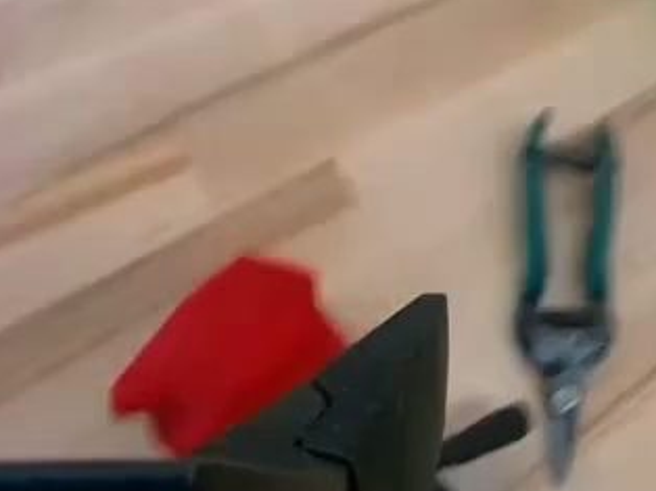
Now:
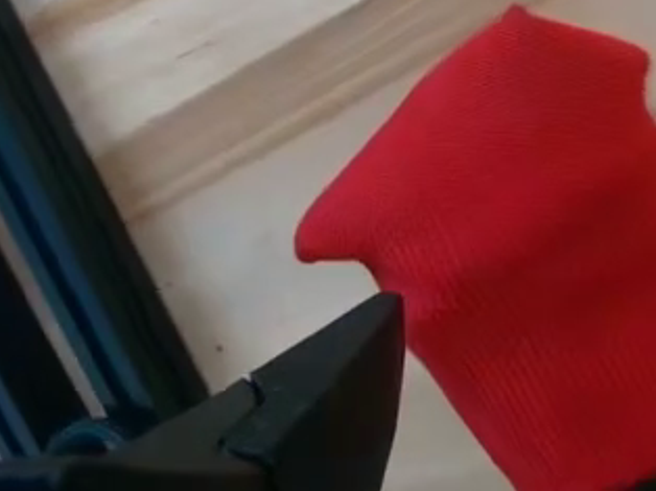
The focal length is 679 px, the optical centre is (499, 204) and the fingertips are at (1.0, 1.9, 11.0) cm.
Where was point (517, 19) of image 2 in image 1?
[244, 263]
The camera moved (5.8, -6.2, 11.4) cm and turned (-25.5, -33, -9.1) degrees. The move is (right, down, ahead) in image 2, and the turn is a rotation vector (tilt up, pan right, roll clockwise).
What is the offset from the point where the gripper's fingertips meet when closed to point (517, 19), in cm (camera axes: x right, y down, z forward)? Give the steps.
Same point in image 1: (244, 263)
Lens distortion: small
Corrected for the turn = (244, 263) rotated by (25.5, 33, 9.1) degrees = (670, -65)
Disparity in x = 670 - 517 = 153 px
Pixels from centre = 670 - 499 = 171 px
Depth = (focal length * move right - pixels from centre * move ahead) / disparity = (679 * 5.8 - 171 * 11.4) / 153 = (3938.2 - 1949.4) / 153 = 1988.8 / 153 = 13.0 cm
Right of the camera = (x - centre x) * depth / focal length = (517 - 499) * 13.0 / 679 = 0.3 cm
Down from the camera = (y - centre y) * depth / focal length = (19 - 204) * 13.0 / 679 = -3.5 cm
Offset = (right, down, depth) - fingertips = (0.3, -3.5, 13.0) - (1.0, 1.9, 11.0) = (-0.7, -5.4, 2.0) cm
Between the fingers? no
